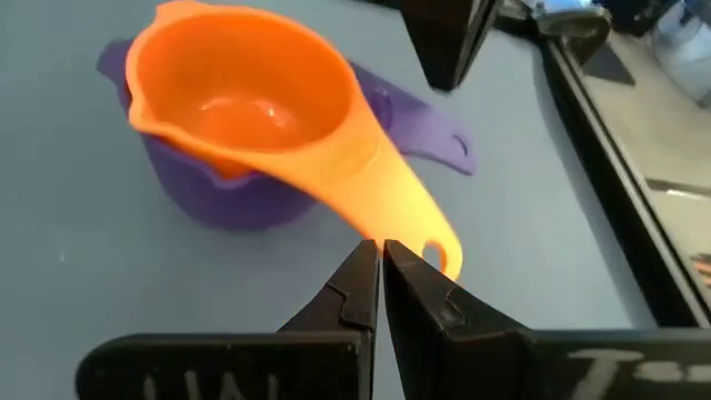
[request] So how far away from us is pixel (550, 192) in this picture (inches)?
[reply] Roughly 8.7 in.
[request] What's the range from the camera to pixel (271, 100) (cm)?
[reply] Approximately 16.9 cm.
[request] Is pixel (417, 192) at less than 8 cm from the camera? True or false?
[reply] False.
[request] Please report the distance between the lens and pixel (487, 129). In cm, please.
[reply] Looks like 23.7 cm.
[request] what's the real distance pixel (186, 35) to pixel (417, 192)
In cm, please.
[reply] Roughly 10.4 cm.
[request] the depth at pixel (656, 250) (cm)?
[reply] 19.4 cm, roughly.
